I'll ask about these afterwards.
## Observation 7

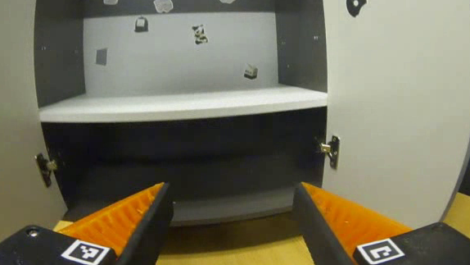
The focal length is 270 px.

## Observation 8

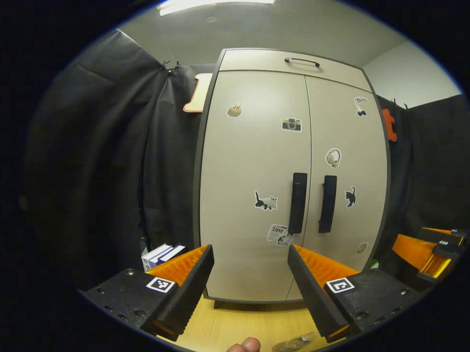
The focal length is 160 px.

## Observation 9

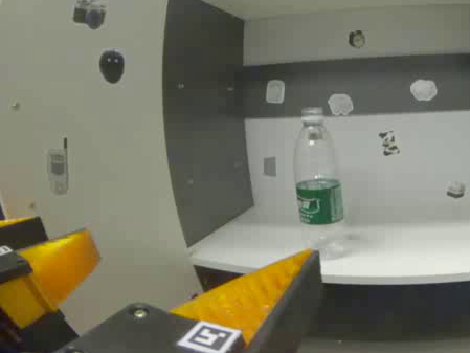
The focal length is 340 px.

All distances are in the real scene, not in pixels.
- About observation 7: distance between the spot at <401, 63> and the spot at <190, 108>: 28cm.
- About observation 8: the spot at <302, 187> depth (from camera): 32cm.
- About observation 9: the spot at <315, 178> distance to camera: 46cm.
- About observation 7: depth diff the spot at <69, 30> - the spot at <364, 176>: 9cm.
